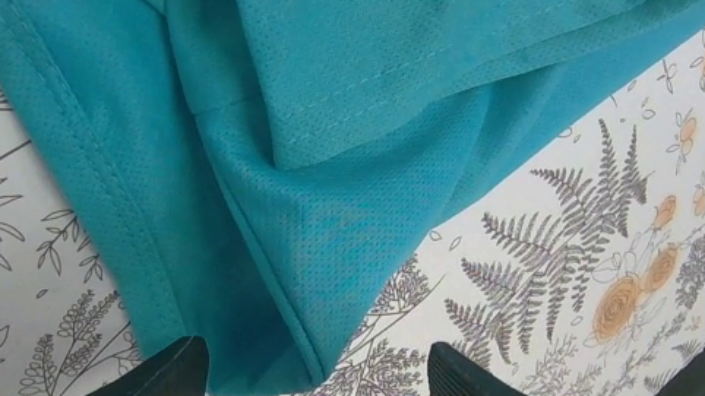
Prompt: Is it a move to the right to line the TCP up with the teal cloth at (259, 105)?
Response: No.

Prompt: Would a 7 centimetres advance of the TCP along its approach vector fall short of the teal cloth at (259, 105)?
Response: No.

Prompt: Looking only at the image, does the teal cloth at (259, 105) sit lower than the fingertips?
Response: No.

